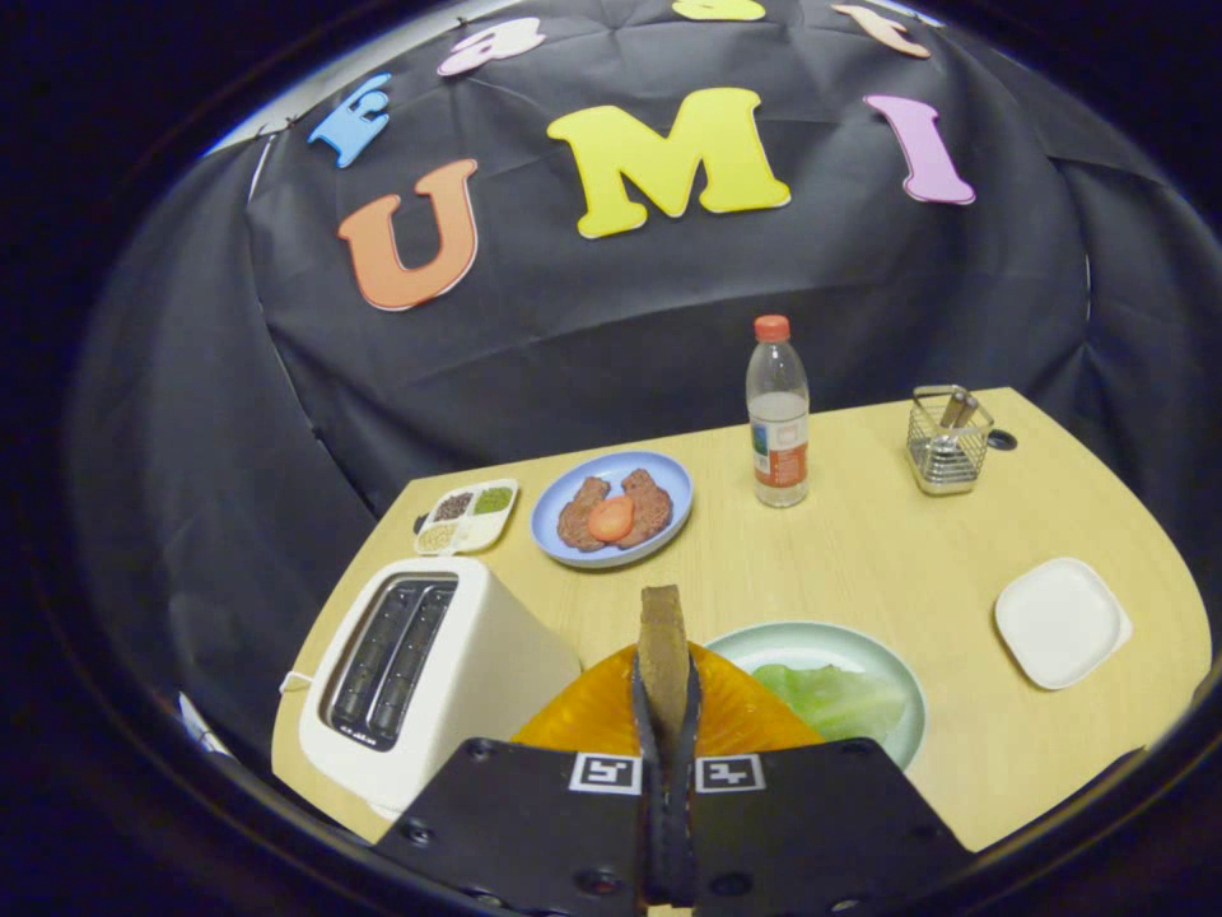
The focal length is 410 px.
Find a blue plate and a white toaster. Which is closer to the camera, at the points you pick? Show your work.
Blue plate: pixel (614, 466), depth ≈ 56.3 cm
White toaster: pixel (443, 666), depth ≈ 15.4 cm
Depths: 15.4 < 56.3
Closer: white toaster
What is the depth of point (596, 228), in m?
0.55
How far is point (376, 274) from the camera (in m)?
0.53
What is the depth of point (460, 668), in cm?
15.8
